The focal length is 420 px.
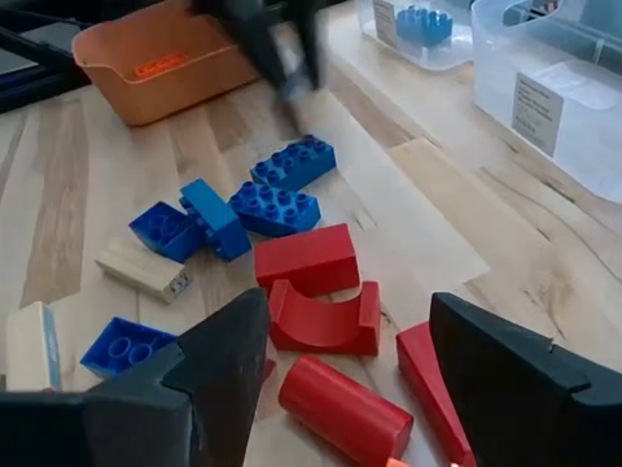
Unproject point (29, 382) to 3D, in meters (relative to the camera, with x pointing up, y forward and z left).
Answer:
(-0.087, 0.249, 0.166)

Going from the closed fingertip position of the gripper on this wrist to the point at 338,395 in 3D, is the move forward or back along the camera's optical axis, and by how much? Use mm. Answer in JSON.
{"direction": "forward", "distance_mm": 84}

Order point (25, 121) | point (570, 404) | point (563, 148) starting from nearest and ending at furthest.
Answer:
point (570, 404) < point (563, 148) < point (25, 121)

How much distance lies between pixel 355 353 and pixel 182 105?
1.180 feet

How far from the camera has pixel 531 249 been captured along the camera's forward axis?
26.1cm

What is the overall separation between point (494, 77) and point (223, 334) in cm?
34.2

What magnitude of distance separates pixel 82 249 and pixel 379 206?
0.241 metres

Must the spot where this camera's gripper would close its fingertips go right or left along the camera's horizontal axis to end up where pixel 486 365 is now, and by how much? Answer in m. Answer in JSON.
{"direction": "right", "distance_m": 0.021}

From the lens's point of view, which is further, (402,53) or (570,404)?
(402,53)

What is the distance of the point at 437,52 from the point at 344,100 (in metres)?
0.106

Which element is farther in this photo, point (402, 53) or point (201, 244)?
point (402, 53)

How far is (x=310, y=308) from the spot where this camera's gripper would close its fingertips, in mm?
141

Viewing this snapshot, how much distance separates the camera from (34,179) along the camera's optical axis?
443mm

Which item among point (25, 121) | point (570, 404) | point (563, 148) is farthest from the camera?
point (25, 121)

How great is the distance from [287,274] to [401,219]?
100 mm

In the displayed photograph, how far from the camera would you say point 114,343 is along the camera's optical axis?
0.244 m

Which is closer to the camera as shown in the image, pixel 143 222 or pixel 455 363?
pixel 455 363

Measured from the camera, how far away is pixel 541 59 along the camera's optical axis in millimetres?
394

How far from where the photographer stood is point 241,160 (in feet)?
1.293

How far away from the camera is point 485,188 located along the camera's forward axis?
12.07 inches

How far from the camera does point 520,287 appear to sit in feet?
0.801

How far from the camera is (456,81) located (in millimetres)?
422

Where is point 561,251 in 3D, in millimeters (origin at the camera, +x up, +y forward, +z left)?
(-11, 256, -154)

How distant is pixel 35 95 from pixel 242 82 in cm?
31.6

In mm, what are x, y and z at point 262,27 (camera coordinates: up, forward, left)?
(117, 243, 28)

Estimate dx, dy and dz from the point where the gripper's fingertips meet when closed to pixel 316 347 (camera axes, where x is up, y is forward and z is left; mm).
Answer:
(-43, 125, 9)

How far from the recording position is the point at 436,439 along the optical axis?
0.196 meters
